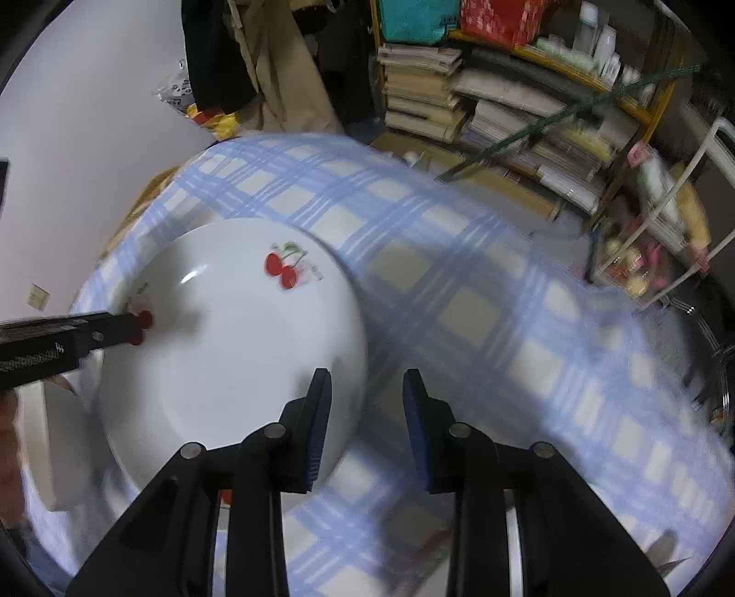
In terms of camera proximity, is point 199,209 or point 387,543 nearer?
point 387,543

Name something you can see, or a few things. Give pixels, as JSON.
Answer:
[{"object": "shelf", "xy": [597, 83]}, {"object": "wire rack", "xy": [666, 230]}]

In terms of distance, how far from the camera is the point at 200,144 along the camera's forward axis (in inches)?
31.75

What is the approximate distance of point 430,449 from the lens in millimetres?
68

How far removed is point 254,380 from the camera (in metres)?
0.151

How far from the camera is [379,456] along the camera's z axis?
0.419ft

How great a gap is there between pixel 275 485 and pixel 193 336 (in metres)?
0.146

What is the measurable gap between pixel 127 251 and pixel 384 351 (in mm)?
276

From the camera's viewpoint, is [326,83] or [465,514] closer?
[465,514]

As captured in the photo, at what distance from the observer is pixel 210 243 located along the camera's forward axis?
174 millimetres

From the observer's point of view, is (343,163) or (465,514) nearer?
(465,514)

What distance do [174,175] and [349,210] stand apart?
260 millimetres

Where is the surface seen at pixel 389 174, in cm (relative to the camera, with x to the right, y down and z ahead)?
(1.9, -10.9, 22.0)

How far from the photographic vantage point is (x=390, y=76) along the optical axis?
551 millimetres

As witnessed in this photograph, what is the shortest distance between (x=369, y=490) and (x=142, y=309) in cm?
19.2

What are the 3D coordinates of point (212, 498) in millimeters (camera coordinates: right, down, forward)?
(-39, 50, 52)

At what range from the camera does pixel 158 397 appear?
148 millimetres

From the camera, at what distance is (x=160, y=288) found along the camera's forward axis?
16.6 centimetres
